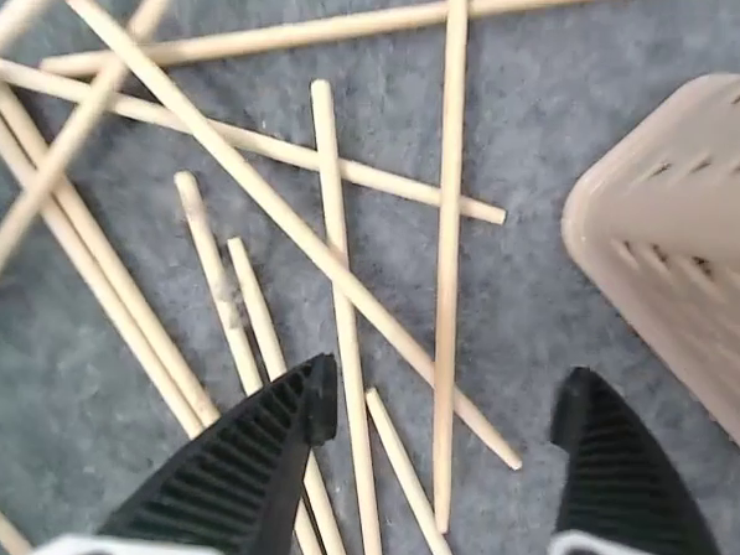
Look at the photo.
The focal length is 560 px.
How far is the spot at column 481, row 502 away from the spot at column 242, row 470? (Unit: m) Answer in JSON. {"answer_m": 0.12}
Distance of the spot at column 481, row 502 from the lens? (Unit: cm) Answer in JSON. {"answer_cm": 19}
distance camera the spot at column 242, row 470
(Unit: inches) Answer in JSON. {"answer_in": 4}
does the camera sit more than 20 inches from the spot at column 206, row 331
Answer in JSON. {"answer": false}
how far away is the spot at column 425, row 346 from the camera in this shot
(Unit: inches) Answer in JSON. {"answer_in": 7}
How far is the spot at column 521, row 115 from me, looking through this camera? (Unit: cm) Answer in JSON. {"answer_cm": 17}
